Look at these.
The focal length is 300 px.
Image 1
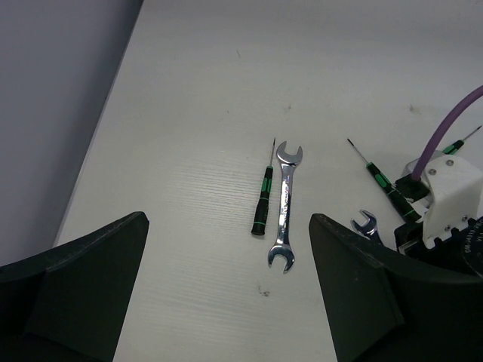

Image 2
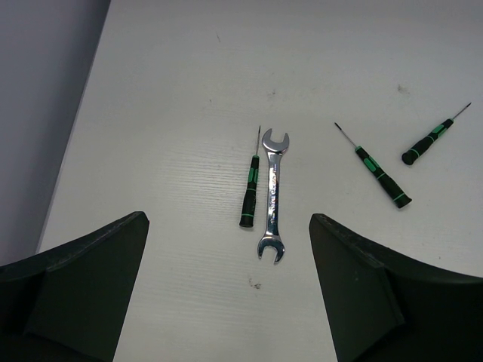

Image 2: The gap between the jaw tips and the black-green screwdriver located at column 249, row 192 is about 23.1 centimetres.
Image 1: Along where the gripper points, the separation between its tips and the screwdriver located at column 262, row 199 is 15.3 centimetres.
